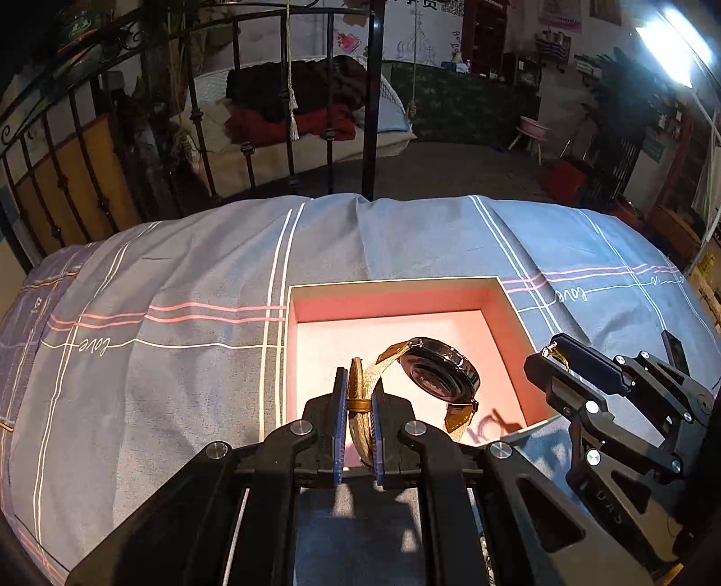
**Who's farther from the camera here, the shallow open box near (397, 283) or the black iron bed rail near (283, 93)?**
The black iron bed rail.

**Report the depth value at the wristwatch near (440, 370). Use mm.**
Approximately 117 millimeters.

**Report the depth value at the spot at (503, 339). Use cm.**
Roughly 23.9 centimeters.

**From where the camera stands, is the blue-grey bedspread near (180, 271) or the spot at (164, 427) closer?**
The spot at (164, 427) is closest.

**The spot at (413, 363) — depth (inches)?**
The spot at (413, 363) sits about 4.8 inches away.

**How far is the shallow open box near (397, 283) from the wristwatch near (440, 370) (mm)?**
~130 millimeters

